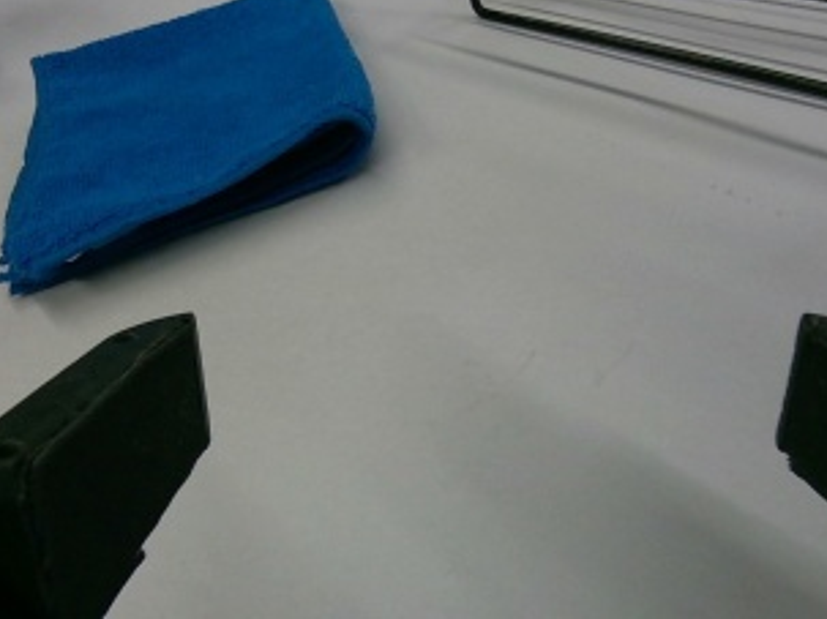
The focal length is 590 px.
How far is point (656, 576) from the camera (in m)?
0.122
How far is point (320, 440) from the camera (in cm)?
15.9
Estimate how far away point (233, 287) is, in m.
0.203
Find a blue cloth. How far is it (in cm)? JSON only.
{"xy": [206, 118], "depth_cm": 25.2}
